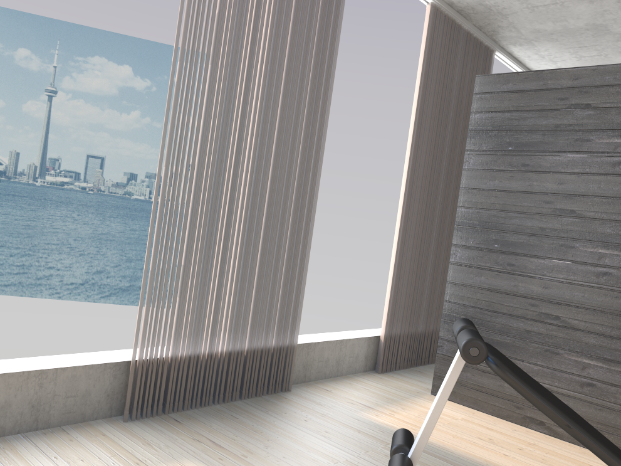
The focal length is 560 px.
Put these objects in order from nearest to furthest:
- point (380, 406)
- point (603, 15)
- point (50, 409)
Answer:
point (50, 409) → point (380, 406) → point (603, 15)

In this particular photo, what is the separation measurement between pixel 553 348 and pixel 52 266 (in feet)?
101

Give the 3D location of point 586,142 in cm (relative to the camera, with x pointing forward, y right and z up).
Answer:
(318, 158, 52)

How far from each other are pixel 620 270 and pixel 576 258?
0.77ft

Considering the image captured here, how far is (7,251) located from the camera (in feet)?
95.5

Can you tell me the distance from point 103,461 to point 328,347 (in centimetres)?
181

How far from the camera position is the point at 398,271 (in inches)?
161

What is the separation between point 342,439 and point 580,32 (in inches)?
140

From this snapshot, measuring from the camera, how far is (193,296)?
9.06ft

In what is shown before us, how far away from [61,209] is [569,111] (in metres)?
30.4

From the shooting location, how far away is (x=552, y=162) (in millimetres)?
3298

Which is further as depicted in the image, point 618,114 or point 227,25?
point 618,114

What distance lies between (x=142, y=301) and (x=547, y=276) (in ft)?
7.48

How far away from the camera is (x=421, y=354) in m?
4.47

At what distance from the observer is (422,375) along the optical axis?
4.20 meters

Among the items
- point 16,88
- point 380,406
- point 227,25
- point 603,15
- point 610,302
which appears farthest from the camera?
point 16,88

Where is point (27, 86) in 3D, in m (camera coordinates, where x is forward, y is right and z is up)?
(28.95, -14.69, 7.59)

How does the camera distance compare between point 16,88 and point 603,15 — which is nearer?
point 603,15

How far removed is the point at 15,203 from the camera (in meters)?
29.1

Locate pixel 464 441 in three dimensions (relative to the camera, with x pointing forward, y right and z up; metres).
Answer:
(2.90, 0.81, -1.09)

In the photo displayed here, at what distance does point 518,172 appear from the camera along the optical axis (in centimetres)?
344

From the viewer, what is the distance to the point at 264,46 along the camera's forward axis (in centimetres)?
291

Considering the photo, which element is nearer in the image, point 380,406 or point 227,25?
point 227,25
